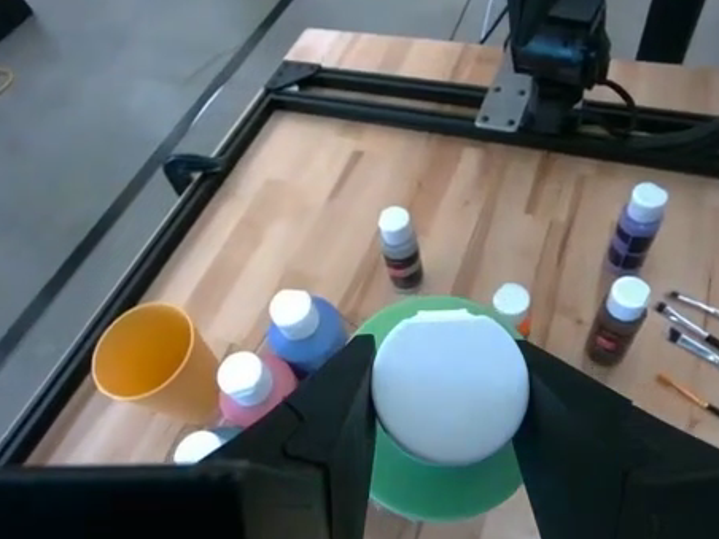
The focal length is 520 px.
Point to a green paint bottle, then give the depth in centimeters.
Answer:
(430,485), 10.9 centimeters

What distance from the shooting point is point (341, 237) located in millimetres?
567

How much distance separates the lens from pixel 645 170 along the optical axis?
53.8 centimetres

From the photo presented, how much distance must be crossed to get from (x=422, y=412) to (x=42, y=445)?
1.744 feet

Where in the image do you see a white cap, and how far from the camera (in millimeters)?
[450,382], 86 millimeters

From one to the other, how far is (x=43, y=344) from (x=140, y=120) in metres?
1.045

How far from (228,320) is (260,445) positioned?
48.8 centimetres

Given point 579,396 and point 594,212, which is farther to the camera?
point 594,212

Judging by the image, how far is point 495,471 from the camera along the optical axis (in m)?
0.107

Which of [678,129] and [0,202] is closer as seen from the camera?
[678,129]

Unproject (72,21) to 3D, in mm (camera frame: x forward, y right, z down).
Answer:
(2863, -1543, -1338)

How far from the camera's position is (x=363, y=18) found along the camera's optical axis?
2.374 metres

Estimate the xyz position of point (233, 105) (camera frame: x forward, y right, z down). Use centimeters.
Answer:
(219.3, -52.6, -68.6)

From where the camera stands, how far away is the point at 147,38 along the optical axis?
8.627 ft

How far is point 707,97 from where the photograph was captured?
0.573 meters

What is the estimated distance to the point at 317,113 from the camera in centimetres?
68.8

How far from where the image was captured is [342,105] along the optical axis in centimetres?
66.6

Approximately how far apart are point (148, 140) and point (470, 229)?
77.81 inches
